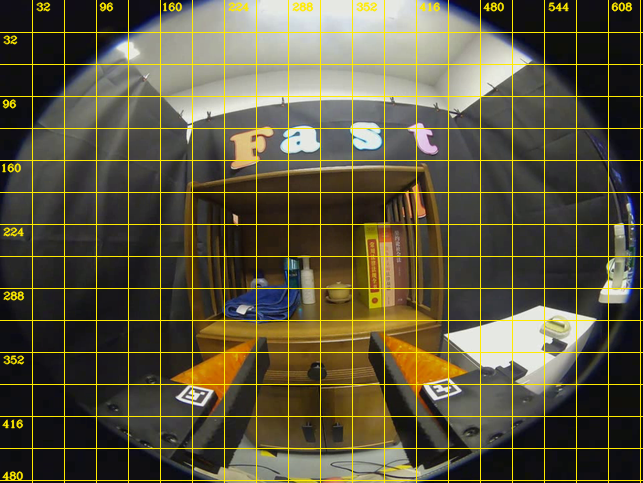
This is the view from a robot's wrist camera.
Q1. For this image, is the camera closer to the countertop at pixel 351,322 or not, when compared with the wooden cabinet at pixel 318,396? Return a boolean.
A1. False

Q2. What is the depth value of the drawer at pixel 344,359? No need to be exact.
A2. Somewhere near 42 cm.

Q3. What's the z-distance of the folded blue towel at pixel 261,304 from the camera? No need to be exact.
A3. The camera is 57 cm from the folded blue towel at pixel 261,304.

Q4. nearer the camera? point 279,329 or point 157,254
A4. Going with point 279,329.

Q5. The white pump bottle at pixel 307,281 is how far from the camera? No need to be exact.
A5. Roughly 78 cm from the viewpoint.

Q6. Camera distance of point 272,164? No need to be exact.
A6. About 127 cm.

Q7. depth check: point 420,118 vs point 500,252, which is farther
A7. I'd go with point 420,118.

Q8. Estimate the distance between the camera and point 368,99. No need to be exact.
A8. Close to 138 cm.

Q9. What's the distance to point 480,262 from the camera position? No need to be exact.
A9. It's roughly 108 cm from the lens.

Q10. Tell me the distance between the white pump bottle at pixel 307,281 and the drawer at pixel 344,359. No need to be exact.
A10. Approximately 40 cm.

